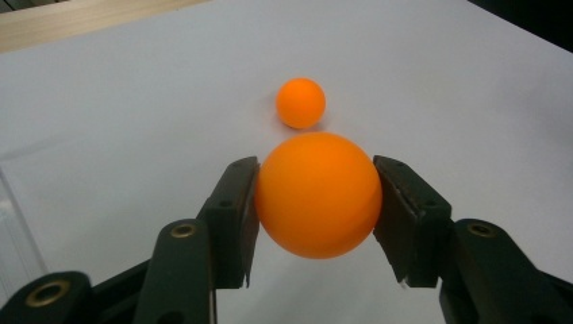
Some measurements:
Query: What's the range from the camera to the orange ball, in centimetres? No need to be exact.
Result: 7
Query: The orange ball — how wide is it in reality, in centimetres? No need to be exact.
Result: 3
